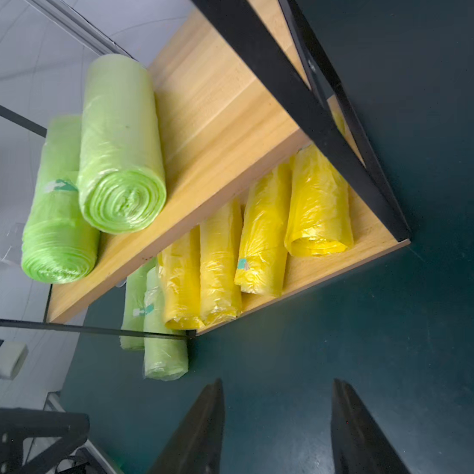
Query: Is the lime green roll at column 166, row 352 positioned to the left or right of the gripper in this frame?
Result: That's left.
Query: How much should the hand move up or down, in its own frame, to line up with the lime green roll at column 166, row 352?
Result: You'd move 19.3 centimeters down.
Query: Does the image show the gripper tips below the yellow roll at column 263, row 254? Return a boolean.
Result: True.
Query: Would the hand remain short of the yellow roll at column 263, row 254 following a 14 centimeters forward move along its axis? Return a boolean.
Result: true
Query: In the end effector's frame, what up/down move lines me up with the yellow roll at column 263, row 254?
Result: It's 5.7 centimeters down.
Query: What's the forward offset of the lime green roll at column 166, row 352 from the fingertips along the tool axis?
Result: 20.0 centimeters ahead.
